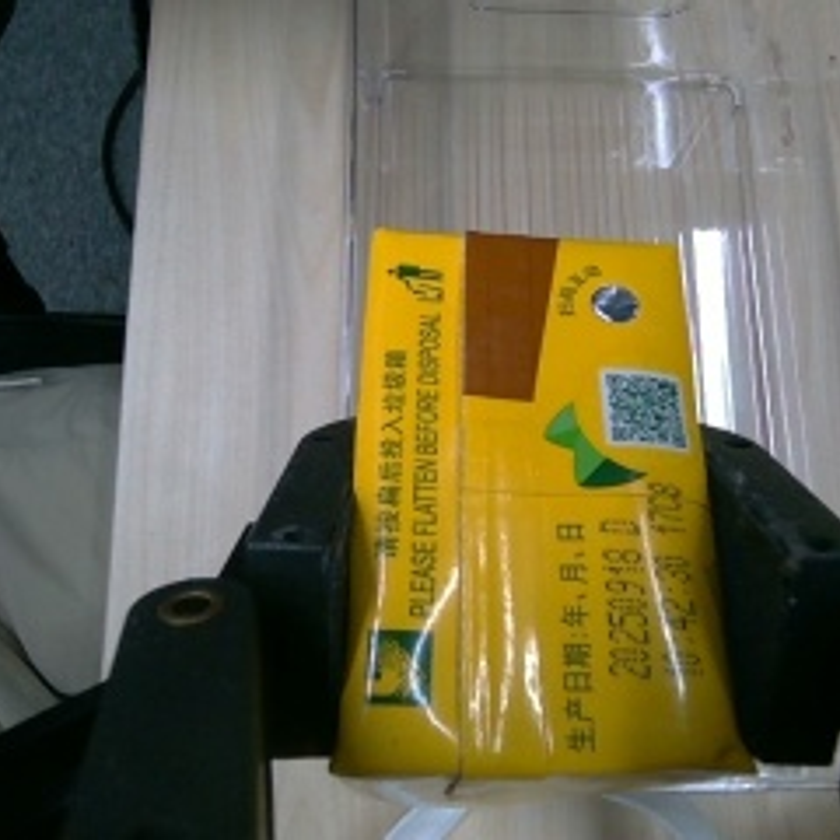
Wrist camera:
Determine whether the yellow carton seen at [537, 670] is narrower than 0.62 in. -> no
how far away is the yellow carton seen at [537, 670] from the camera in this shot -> approximately 0.067 m
